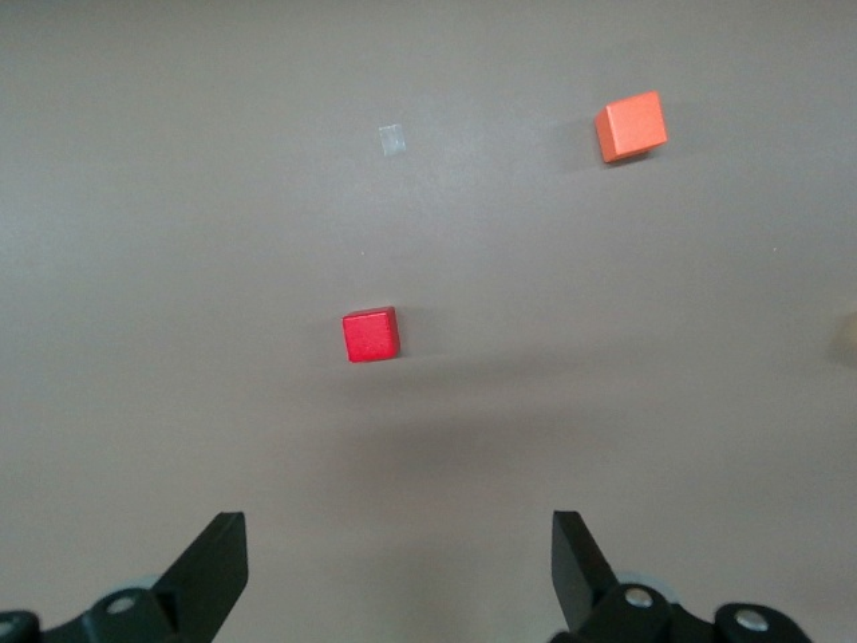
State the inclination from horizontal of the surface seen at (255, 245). 0 degrees
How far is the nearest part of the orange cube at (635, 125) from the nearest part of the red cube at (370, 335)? 26.6 cm
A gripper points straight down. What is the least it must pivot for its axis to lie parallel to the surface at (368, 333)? 87 degrees
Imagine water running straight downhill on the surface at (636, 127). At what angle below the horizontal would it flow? 1 degree
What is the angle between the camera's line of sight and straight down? 9 degrees
